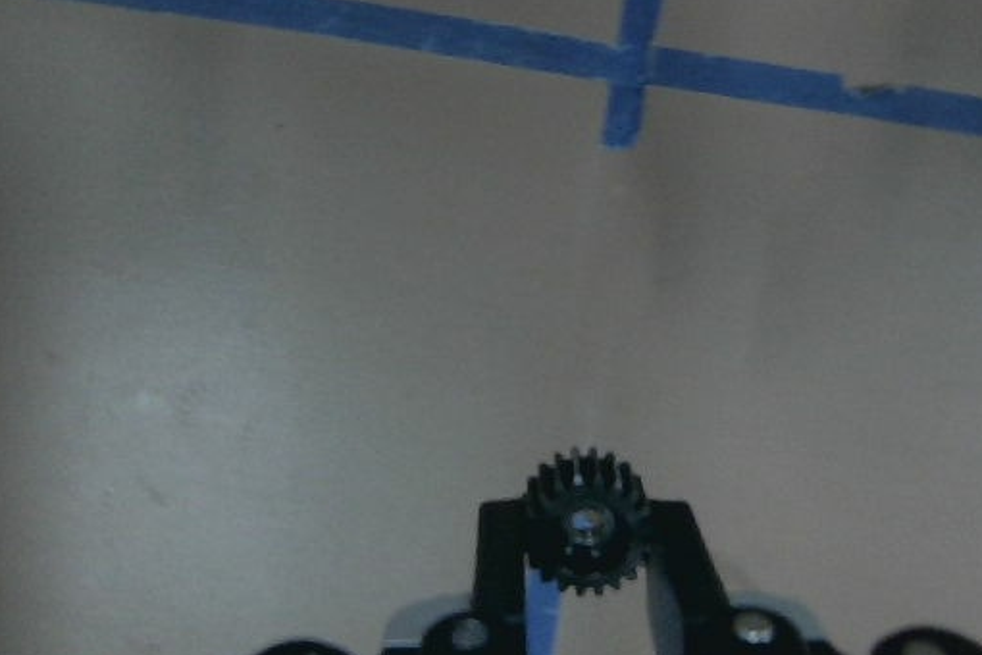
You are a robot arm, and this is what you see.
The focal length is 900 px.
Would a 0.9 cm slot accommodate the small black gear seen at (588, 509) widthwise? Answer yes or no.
No

